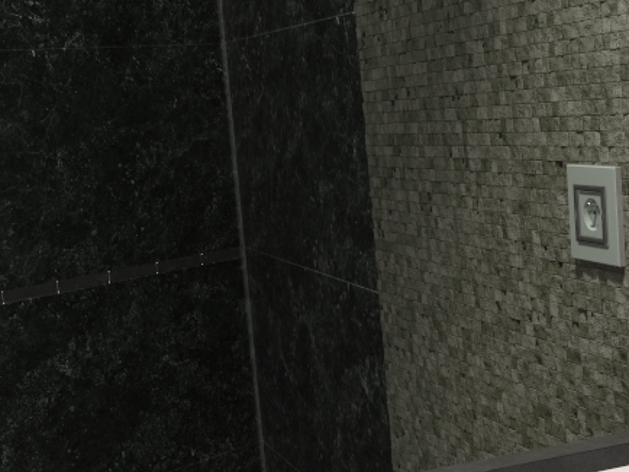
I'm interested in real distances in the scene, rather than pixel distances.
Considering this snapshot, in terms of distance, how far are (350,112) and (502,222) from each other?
0.68 m

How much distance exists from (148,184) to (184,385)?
54cm

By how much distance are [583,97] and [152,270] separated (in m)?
1.81

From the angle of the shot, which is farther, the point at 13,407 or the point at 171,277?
the point at 171,277

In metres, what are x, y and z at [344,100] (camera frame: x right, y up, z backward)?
(0.06, 0.27, -2.57)

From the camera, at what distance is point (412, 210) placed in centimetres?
228

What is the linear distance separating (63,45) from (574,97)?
1709 millimetres

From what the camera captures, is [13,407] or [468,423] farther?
[13,407]

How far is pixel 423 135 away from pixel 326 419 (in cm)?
98

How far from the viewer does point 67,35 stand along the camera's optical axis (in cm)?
309

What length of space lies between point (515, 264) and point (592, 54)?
399 millimetres

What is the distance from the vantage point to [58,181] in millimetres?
3077

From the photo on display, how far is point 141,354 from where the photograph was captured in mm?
3256

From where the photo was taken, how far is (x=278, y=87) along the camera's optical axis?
299 centimetres

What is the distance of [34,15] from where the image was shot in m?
3.02

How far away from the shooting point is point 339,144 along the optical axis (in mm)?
2628

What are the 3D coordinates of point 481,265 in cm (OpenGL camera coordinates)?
(27, -5, -202)

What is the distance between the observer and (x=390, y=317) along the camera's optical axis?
8.06ft

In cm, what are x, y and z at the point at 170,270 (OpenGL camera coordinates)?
(-37, -9, -332)

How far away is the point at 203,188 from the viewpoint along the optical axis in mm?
3389

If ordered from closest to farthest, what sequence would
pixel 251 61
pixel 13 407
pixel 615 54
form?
pixel 615 54
pixel 13 407
pixel 251 61

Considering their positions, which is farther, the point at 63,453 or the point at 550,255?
the point at 63,453

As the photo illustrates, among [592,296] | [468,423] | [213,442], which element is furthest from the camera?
[213,442]
